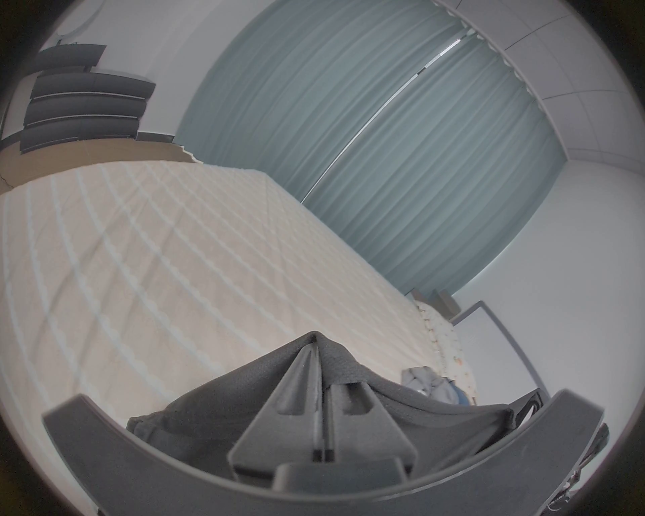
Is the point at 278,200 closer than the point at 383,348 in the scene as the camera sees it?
No

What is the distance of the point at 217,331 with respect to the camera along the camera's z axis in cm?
25.4

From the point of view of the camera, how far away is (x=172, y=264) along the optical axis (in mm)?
270

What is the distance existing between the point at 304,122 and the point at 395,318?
149.8 centimetres

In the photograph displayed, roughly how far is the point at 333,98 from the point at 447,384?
179.0cm

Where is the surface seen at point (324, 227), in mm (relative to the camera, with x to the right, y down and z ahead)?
(17, -193, 1100)

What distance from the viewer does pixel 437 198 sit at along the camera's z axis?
120.6cm

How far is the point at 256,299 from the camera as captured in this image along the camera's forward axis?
35.9cm

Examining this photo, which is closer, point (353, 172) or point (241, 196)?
point (241, 196)

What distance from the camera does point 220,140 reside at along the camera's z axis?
128.9 cm

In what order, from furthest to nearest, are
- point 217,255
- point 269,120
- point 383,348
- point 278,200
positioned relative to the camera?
1. point 269,120
2. point 278,200
3. point 383,348
4. point 217,255

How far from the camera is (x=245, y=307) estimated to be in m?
0.328

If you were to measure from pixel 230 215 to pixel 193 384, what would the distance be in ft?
1.562

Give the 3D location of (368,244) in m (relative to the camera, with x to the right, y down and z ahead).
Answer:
(0.398, -0.113, 1.462)

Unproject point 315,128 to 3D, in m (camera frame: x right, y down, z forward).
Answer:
(-0.046, -0.999, 1.162)

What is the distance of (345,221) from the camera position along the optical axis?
141.9cm

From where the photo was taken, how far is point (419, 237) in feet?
4.454

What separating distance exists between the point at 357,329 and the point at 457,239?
139.0cm

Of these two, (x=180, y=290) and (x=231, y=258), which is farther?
(x=231, y=258)

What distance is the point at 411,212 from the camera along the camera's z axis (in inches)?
50.96

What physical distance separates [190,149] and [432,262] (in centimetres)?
265.8

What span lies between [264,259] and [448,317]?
1659 millimetres

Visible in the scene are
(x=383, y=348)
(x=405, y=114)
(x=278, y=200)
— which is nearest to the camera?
(x=383, y=348)
